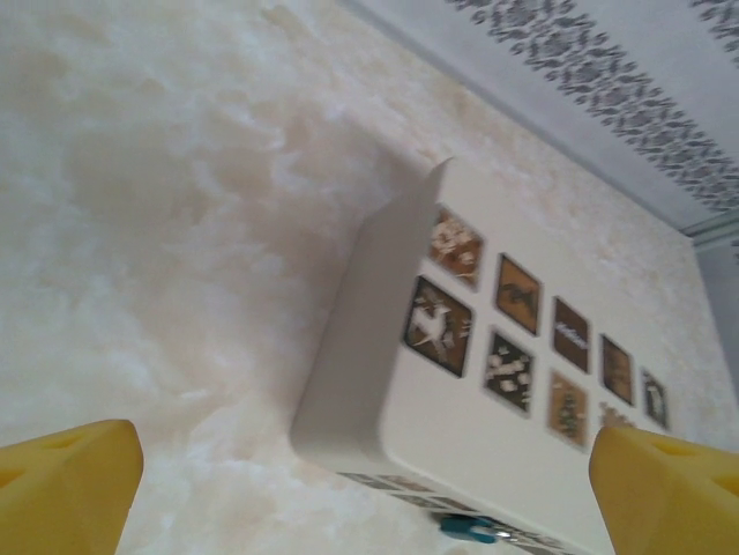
**Question:** Guess how far the surface at (137, 160) is from the lens. In metres, please. Return JSON.
**Answer:** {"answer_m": 0.243}

**Question:** Between the surface at (152, 175) and the surface at (714, 325), what's the distance in metres? Return JSON.
**Answer:** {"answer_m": 0.800}

**Question:** Farther one, the surface at (714, 325) or the surface at (717, 511)? Return JSON.
**Answer:** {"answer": "surface at (714, 325)"}

**Question:** the surface at (248, 59) or the surface at (152, 175) nearer to camera
Return JSON.
**Answer:** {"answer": "surface at (152, 175)"}

**Question:** camera to the surface at (643, 91) distance pls
In metres, please. Return JSON.
**Answer:** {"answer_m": 0.525}

**Question:** What is the distance between the camera and the surface at (359, 31) in metres? Return JSON.
**Answer:** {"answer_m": 0.393}

